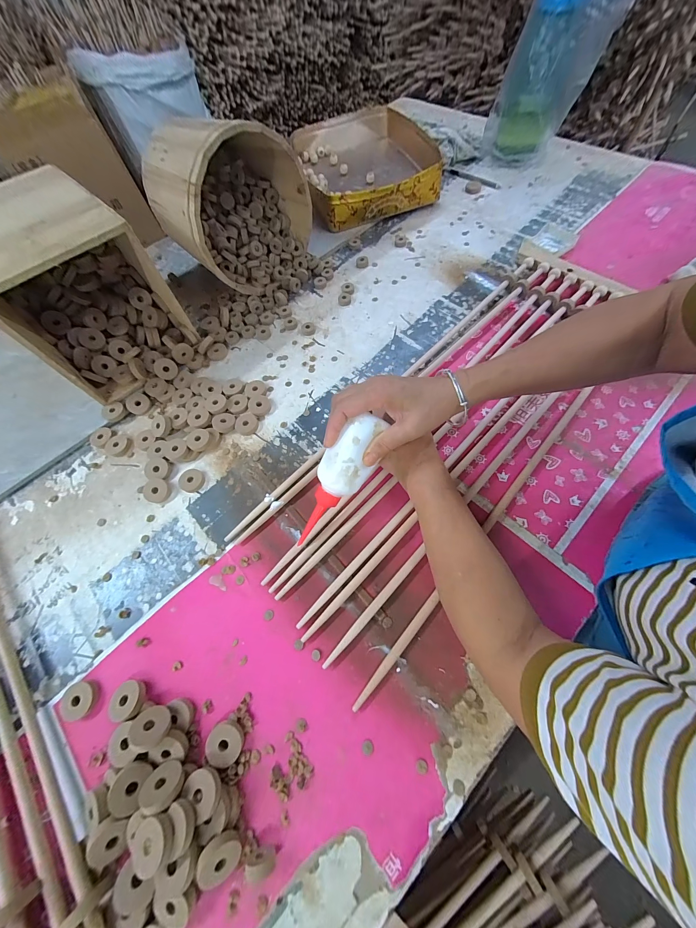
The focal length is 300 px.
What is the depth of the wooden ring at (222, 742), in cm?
30.1
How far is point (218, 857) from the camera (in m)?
0.255
